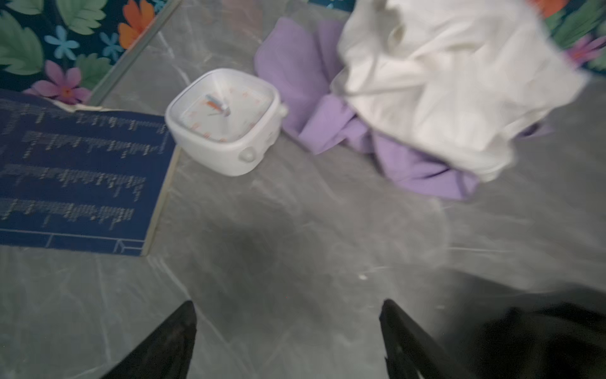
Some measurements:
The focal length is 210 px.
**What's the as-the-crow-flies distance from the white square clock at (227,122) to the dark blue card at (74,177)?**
14.6 cm

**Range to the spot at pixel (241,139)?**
19.1 cm

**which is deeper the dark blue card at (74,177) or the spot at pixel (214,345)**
the dark blue card at (74,177)

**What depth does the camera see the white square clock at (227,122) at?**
20.2 cm

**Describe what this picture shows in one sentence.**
A gripper's dark fingers are over a grey surface with a small white clock, a dark blue printed card or booklet, and crumpled white and purple cloths, with floral-patterned material along the top.

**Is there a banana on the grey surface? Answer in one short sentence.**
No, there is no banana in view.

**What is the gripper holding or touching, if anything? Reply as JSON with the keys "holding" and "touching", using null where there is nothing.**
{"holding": null, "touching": null}

